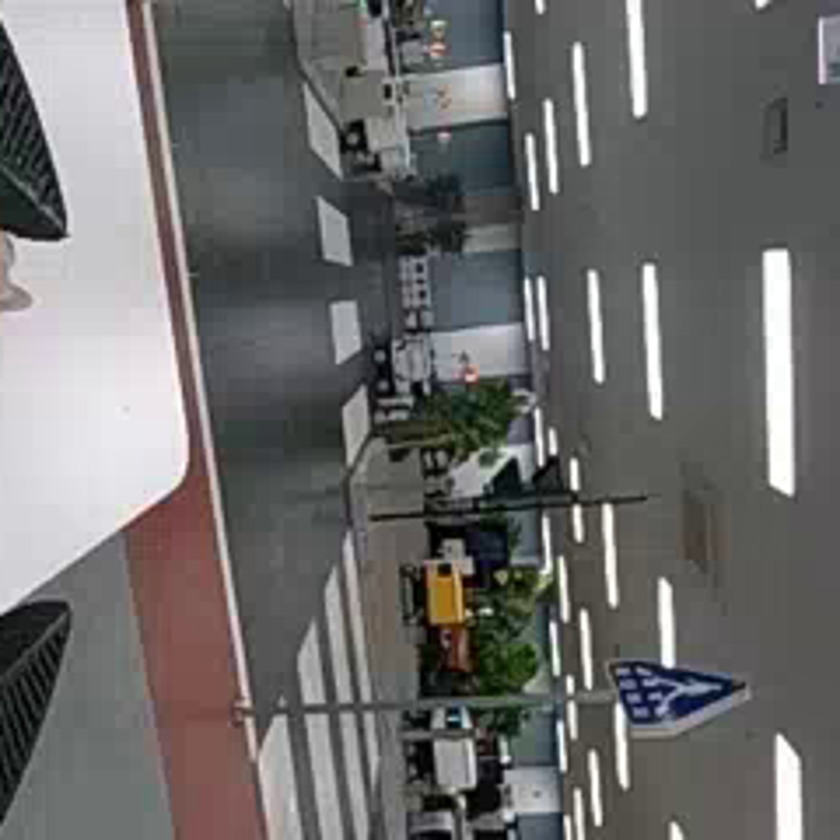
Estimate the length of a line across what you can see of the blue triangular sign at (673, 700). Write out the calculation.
Real span ≈ 45.0 cm
Opposite edges: (617, 700), (743, 700)
Span in the image = 743 − 617 = 126 px
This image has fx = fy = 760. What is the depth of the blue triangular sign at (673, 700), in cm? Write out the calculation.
Distance = focal length × real span / span in the image = 760 × 45.0 / 126 = 271.4 cm
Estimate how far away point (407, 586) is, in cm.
932.9
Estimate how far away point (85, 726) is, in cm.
227.0
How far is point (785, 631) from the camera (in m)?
4.17
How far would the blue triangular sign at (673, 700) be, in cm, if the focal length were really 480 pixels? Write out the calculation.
Distance = focal length × real span / span in the image = 480 × 45.0 / 126 = 171.4 cm
